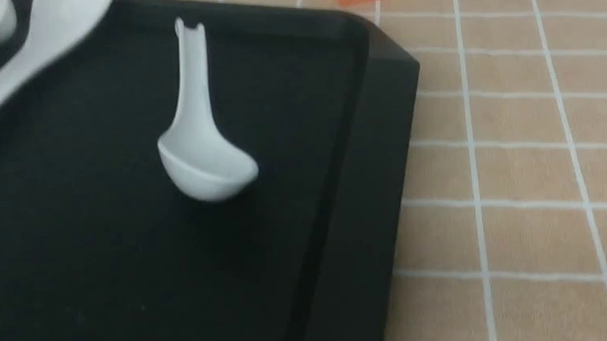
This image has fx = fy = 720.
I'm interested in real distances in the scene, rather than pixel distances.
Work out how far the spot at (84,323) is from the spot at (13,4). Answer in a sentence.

The straight-line distance between the spot at (84,323) and the spot at (13,4) is 20.6 cm.

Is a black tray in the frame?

Yes

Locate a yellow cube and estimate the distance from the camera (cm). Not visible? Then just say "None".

None

